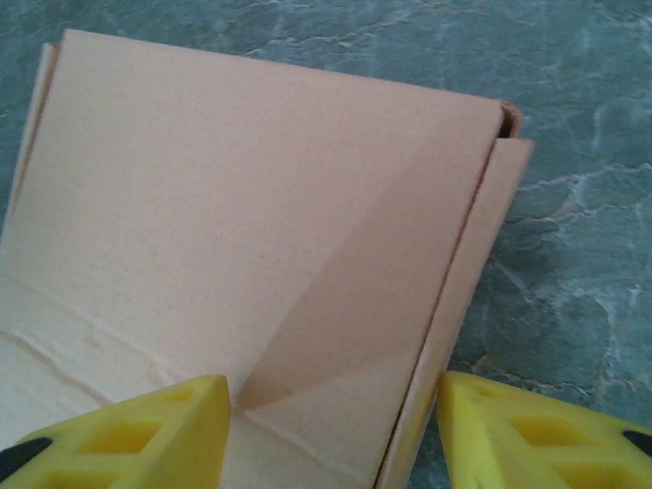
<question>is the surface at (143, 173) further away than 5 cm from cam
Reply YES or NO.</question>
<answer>YES.</answer>
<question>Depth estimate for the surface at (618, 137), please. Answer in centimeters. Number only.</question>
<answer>10.6</answer>
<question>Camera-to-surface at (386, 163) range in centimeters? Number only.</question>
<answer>8.6</answer>
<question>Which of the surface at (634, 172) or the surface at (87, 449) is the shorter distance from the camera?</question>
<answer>surface at (87, 449)</answer>
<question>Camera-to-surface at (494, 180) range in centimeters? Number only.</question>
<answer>7.8</answer>
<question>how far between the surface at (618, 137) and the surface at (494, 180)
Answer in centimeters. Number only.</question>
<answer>5.6</answer>
